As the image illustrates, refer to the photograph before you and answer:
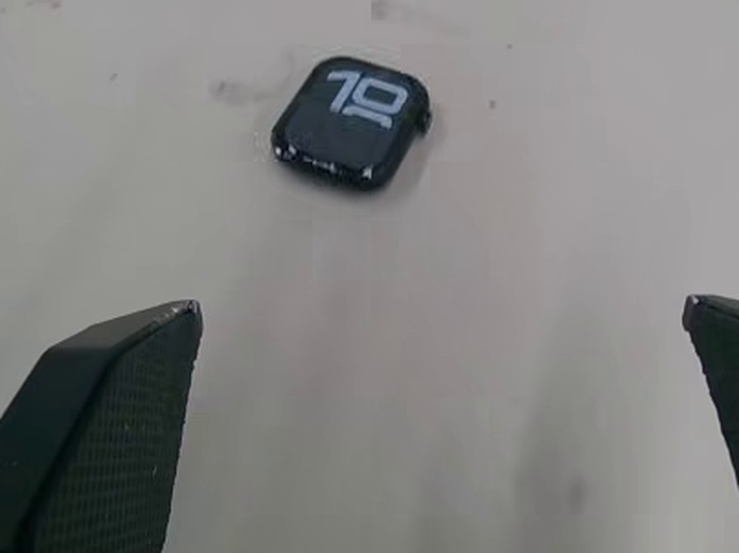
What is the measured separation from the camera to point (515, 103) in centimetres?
19.4

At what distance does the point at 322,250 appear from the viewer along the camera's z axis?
17.9 cm

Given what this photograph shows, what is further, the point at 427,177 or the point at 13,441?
the point at 427,177

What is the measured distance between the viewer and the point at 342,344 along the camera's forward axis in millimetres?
167

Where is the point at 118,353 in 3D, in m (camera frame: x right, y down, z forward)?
(-0.026, 0.008, 0.076)

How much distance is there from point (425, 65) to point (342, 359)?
0.089 m

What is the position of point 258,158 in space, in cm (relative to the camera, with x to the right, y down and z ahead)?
(-3.0, -3.1, 19.3)

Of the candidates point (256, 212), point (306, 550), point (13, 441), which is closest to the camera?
point (13, 441)

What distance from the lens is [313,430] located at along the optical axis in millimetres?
157

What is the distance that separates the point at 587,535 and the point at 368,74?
4.88 inches

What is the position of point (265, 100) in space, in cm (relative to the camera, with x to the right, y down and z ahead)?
(-2.9, -4.9, 20.1)

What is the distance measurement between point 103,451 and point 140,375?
1.3 cm

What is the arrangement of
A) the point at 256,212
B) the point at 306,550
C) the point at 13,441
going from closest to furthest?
the point at 13,441, the point at 306,550, the point at 256,212

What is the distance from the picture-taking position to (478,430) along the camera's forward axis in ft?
0.512

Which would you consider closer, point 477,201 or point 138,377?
point 138,377

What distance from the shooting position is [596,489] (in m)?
0.148

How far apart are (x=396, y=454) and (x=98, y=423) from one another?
0.310 ft

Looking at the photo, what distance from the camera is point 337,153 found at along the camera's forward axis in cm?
18.3

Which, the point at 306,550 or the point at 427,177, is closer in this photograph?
the point at 306,550

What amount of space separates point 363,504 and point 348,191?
0.077 meters

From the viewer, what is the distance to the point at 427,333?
16.7 cm

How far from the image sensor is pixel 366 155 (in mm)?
181

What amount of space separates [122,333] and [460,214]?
0.366ft
